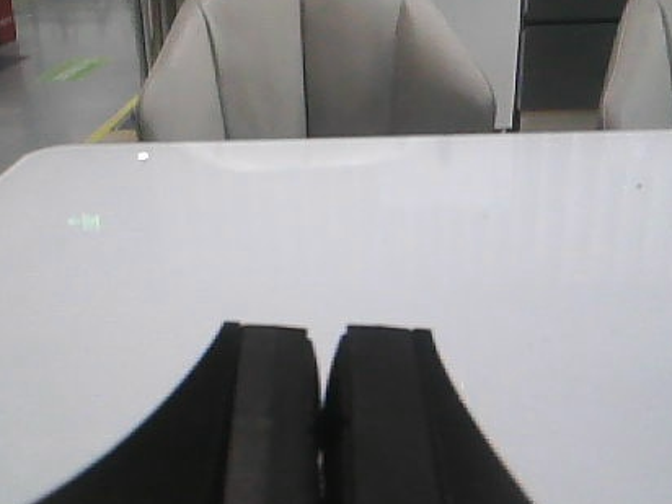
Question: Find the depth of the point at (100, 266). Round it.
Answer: 0.61 meters

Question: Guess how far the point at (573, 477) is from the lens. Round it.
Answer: 0.38 meters

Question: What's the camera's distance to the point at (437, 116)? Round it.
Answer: 1.07 meters

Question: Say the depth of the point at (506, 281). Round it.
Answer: 0.56 meters

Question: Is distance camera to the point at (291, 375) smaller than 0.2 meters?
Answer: yes

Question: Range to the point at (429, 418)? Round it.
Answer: 0.09 meters

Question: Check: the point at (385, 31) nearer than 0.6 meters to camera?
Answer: no

